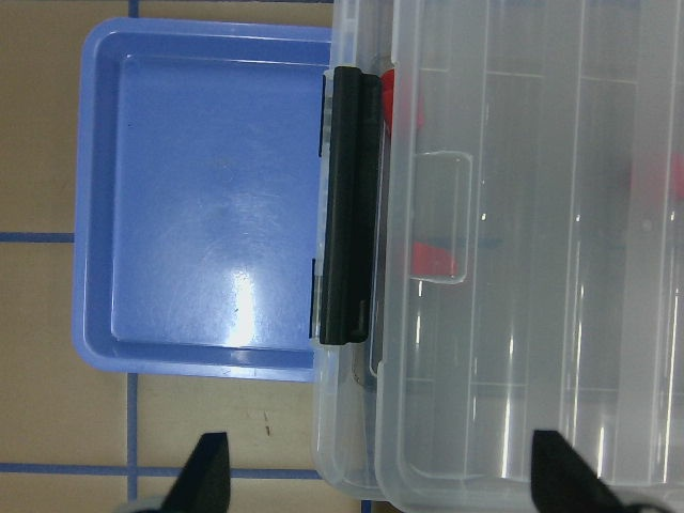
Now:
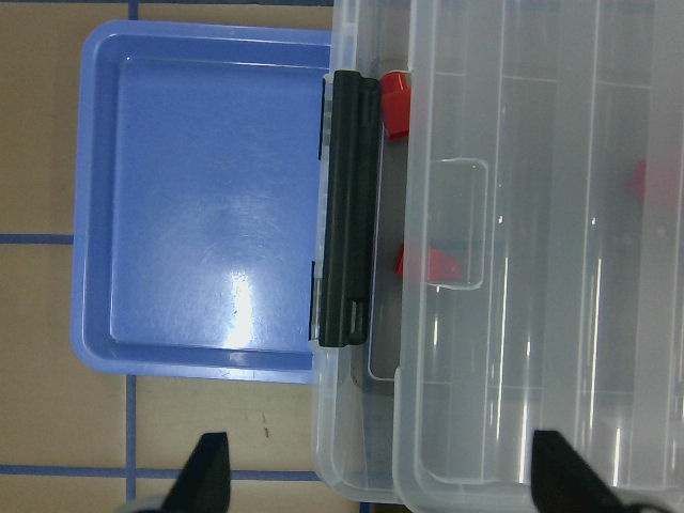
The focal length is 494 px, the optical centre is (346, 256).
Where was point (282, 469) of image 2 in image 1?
[284, 467]
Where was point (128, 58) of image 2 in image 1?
[129, 56]
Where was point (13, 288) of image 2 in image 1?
[14, 286]
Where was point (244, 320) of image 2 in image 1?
[245, 318]
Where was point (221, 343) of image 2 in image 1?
[222, 341]
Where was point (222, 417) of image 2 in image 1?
[224, 415]
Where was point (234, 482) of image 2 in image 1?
[235, 480]
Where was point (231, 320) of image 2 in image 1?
[232, 318]
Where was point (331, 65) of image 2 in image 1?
[332, 62]
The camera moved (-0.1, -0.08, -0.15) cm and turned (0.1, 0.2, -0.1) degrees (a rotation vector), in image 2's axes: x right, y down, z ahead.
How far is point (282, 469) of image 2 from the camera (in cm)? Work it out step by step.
In image 1: (284, 467)
Lens distortion: small
Corrected for the turn = (284, 467) rotated by (-0.1, -0.2, 0.1) degrees = (282, 468)
Parallax in y = 468 - 469 = -1 px, too small to triangulate
Depth ≈ 49.9 cm
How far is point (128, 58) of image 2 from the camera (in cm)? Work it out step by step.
In image 1: (129, 56)
Lens distortion: small
Corrected for the turn = (129, 56) rotated by (-0.1, -0.2, 0.1) degrees = (127, 56)
Parallax in y = 56 - 58 = -2 px, too small to triangulate
Depth ≈ 48.2 cm
